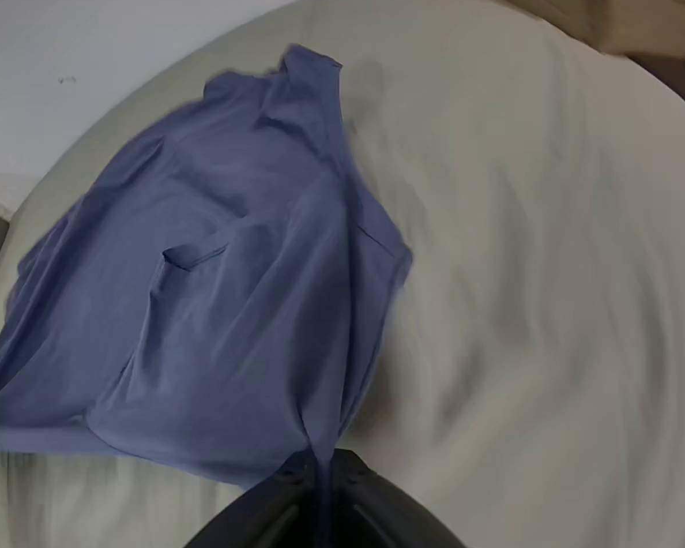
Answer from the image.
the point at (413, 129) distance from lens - 23.9 cm.
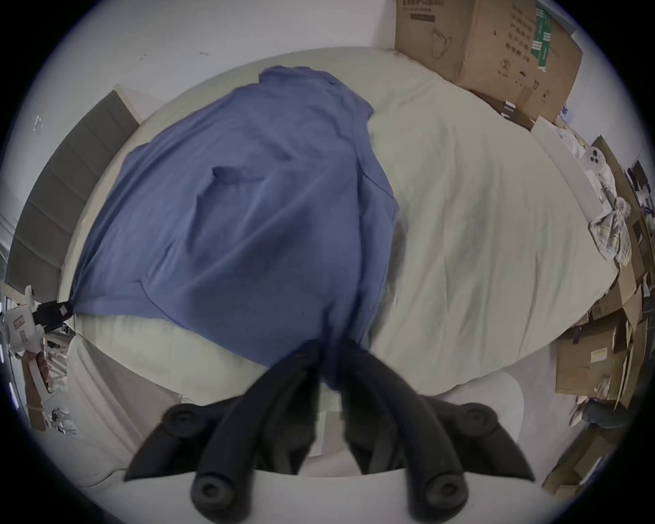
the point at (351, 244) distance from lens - 15.5 cm.
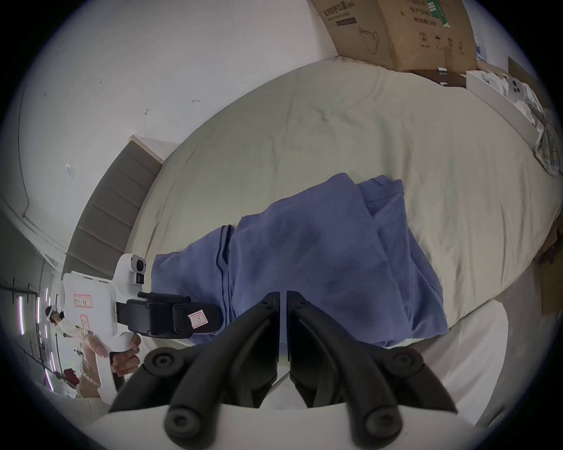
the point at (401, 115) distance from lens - 20.9 cm.
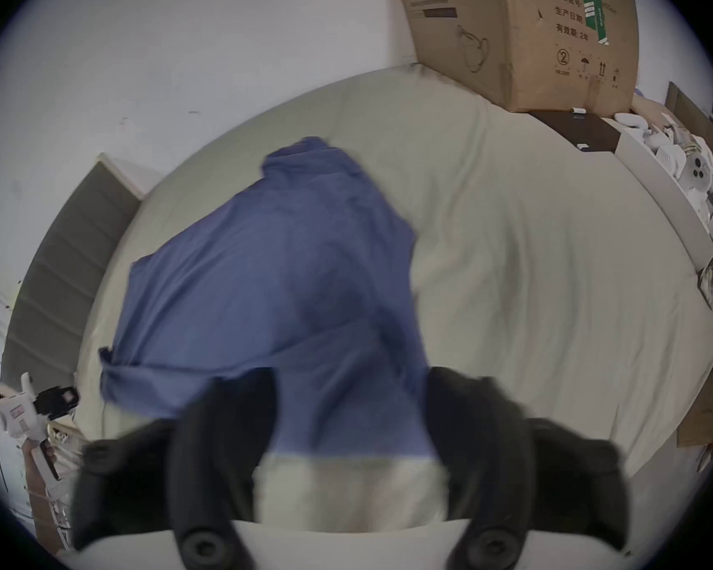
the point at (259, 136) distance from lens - 55.6 cm.
